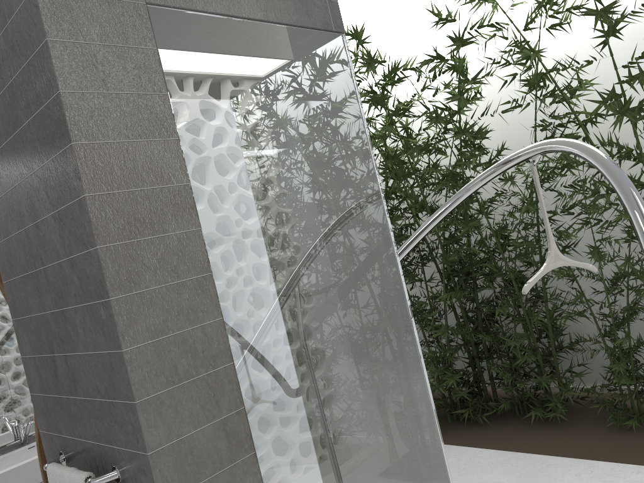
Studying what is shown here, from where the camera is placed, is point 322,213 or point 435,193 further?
point 435,193

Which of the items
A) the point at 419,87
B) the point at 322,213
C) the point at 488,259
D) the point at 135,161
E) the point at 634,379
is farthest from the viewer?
the point at 419,87

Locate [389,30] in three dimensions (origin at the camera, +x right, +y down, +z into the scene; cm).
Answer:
(67, -208, 550)

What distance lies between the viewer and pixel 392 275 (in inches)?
86.6

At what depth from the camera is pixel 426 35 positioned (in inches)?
206

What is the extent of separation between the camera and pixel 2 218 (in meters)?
1.84

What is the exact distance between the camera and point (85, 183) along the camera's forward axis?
1396 millimetres

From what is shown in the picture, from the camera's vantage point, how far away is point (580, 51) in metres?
4.35

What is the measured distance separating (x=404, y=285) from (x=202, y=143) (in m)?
1.01

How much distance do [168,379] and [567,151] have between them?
1.74 meters

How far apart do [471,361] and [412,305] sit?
2.37ft

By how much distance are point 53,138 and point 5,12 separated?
403 mm

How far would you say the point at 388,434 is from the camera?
6.67ft

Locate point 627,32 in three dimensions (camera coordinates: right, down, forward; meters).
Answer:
(2.25, -1.54, 4.11)

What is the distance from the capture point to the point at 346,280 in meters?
2.01

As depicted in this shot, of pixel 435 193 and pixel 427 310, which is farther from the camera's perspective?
pixel 427 310

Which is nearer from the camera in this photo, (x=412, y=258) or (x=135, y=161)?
(x=135, y=161)

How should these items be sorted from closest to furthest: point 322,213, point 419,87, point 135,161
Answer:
point 135,161, point 322,213, point 419,87

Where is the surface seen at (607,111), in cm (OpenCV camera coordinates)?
(176, -80, 345)

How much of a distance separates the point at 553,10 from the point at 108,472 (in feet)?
13.9

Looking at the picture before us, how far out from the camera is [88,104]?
1.44 m

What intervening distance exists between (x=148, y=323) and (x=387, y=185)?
12.9 ft

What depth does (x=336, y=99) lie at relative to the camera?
7.02ft
